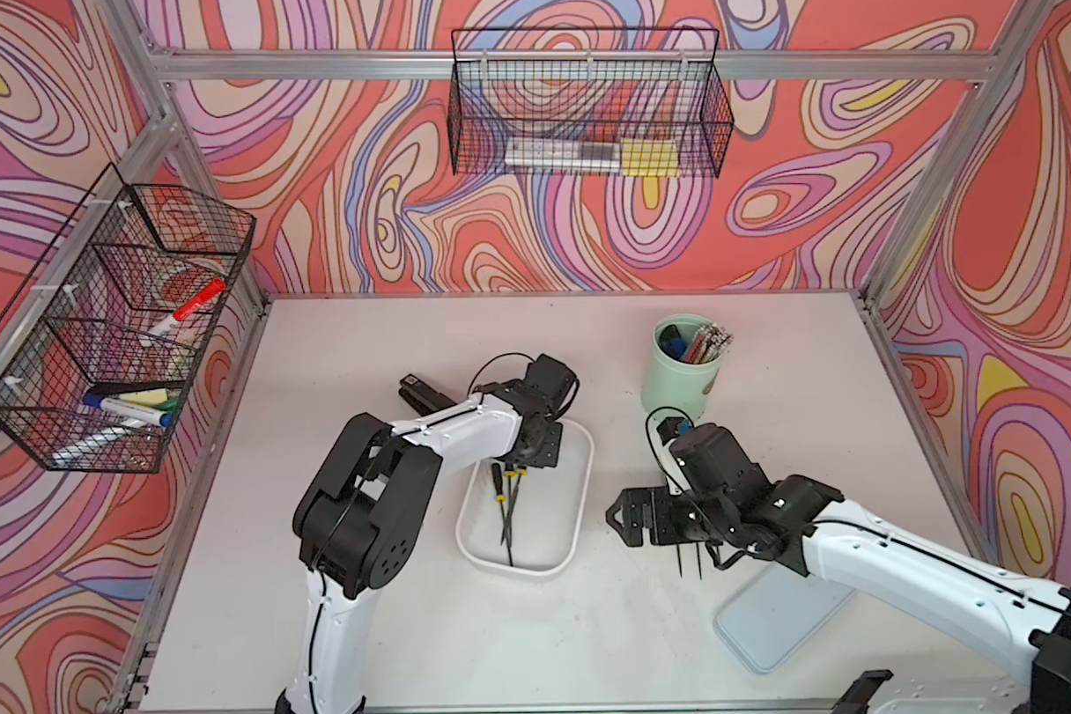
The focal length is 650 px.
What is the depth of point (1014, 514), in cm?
91.0
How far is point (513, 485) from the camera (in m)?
0.97
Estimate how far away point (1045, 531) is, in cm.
84.9
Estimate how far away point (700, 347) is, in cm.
92.5
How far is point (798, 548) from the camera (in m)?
0.57
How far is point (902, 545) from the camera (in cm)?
52.2
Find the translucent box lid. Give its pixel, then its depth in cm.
(765, 622), 82.8 cm
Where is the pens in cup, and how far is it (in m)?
(711, 339), 0.918 m
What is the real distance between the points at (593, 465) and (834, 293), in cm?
66.5
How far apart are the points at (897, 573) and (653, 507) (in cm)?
27.1
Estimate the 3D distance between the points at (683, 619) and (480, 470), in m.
0.34
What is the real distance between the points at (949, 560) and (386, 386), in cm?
83.4
